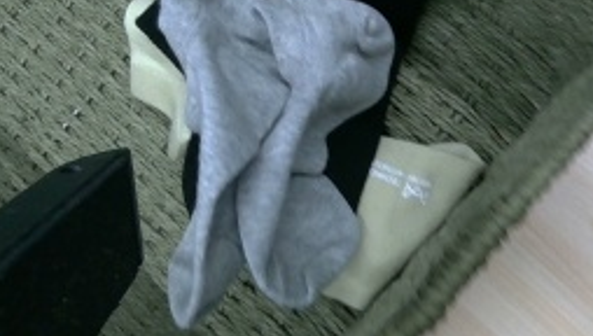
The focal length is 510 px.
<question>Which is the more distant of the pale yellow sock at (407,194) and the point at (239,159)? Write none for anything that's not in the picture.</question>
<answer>The pale yellow sock at (407,194) sits farther back.</answer>
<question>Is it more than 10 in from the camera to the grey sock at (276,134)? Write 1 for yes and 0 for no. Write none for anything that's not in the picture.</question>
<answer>0</answer>
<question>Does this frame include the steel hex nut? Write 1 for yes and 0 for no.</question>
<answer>0</answer>
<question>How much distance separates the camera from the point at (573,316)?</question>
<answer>Approximately 8.8 in.</answer>
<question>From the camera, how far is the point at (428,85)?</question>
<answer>About 9.4 in.</answer>
